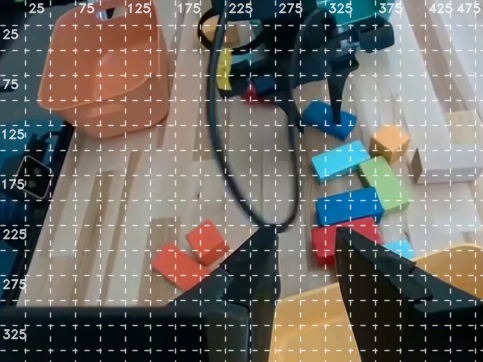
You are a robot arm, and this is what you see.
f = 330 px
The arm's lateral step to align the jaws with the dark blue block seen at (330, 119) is 5.2 cm right.
